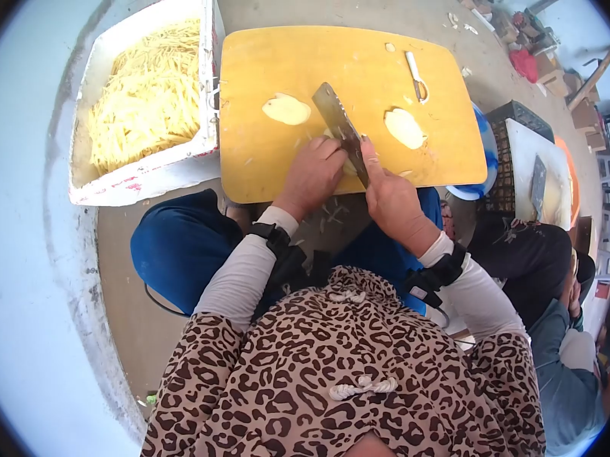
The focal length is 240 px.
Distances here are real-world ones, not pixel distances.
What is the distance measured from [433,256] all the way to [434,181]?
0.747 feet

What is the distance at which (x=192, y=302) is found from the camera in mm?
266

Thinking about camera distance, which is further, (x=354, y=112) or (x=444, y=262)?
(x=354, y=112)

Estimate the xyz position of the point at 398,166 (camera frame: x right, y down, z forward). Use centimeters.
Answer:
(17.9, -11.8, 41.4)

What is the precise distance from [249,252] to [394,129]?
13.78 inches

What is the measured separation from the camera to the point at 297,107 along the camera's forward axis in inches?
15.11

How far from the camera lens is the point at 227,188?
0.385 m

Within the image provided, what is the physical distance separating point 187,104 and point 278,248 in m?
0.383

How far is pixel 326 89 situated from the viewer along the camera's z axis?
299 mm

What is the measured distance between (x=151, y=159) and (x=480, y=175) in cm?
72.2

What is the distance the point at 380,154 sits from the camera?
1.343ft

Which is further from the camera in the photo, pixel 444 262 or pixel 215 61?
pixel 215 61

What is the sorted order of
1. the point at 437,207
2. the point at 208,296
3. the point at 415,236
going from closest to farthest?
the point at 208,296 → the point at 415,236 → the point at 437,207

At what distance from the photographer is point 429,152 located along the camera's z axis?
16.45 inches

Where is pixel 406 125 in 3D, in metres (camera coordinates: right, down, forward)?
(0.199, -0.203, 0.400)

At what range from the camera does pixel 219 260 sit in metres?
0.294

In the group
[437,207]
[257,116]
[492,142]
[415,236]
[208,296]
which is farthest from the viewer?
[492,142]

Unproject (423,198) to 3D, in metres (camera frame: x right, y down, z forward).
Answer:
(0.251, -0.063, 0.448)

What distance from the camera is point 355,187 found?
408mm

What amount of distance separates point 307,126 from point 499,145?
71.6 cm

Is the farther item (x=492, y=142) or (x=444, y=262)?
(x=492, y=142)

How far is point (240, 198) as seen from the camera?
1.273ft

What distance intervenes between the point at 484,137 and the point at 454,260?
67.5 cm
